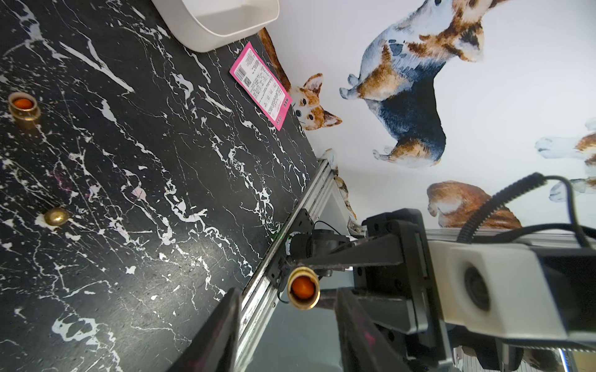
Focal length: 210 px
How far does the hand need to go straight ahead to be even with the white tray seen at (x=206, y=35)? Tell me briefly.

Close to 12.7 inches.

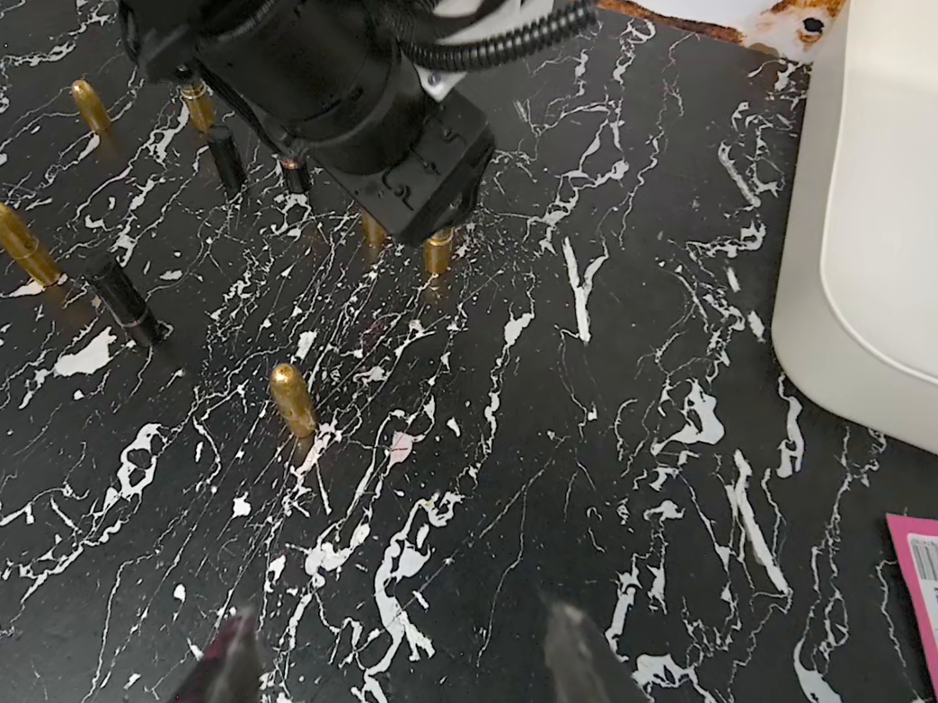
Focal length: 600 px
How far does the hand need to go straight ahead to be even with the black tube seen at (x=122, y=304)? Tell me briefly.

Close to 10.3 inches.

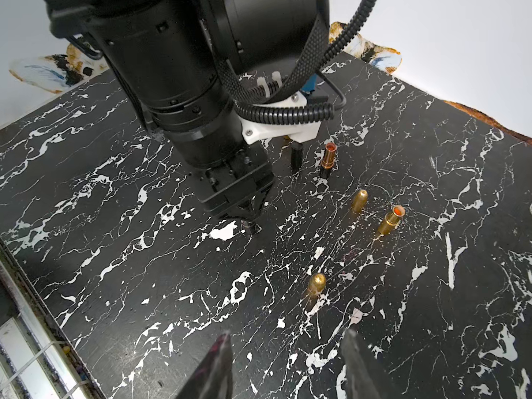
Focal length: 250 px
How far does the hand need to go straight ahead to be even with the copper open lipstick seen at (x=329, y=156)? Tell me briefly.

Close to 11.9 inches.

